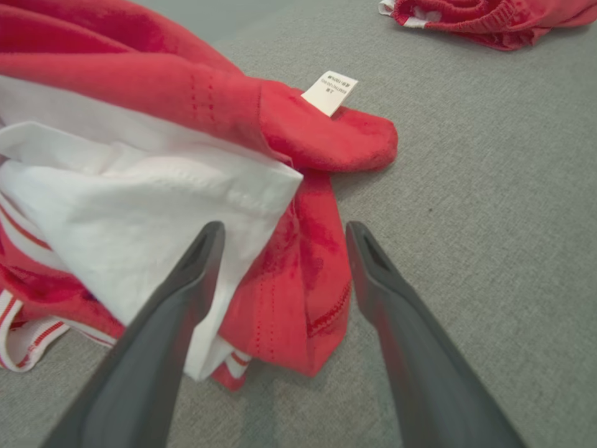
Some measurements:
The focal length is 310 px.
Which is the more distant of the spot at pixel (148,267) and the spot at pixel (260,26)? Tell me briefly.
The spot at pixel (260,26), by depth.
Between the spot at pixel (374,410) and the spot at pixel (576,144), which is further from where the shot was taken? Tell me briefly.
The spot at pixel (576,144), by depth.
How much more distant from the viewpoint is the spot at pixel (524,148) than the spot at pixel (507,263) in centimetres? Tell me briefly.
by 4.2 cm
